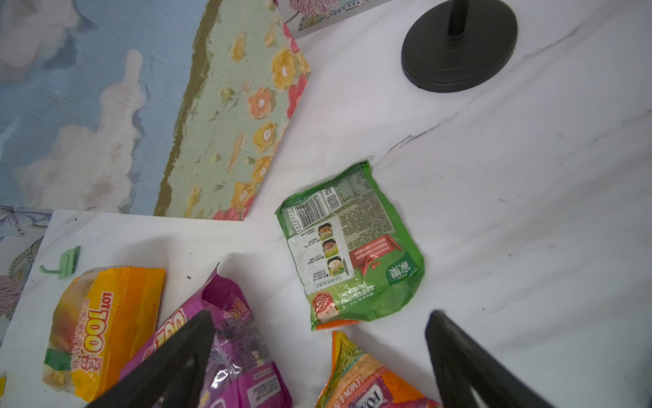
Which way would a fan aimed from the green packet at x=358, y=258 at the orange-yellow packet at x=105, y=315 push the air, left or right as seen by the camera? Left
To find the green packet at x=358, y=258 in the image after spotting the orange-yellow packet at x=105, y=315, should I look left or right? Right
